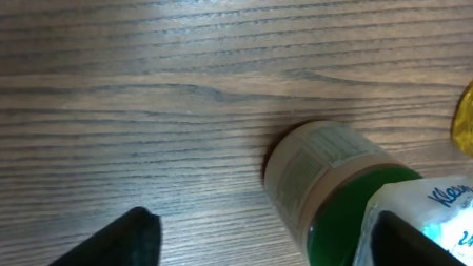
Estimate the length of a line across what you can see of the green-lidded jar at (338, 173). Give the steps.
Physical size ≈ 6.2 cm
Edge pixels: (295, 239), (363, 137)
Apparent size = sqrt((363 - 295)^2 + (239 - 137)^2) = 123 px
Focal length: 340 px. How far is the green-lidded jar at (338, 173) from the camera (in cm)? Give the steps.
Depth = focal length * physical size / apparent size = 340 * 6.2 / 123 = 17.1 cm
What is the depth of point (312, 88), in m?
0.196
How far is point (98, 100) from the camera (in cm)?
16.0
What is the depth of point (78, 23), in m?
0.147
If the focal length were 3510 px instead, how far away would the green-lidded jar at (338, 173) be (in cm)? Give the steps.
Depth = focal length * physical size / apparent size = 3510 * 6.2 / 123 = 176.9 cm
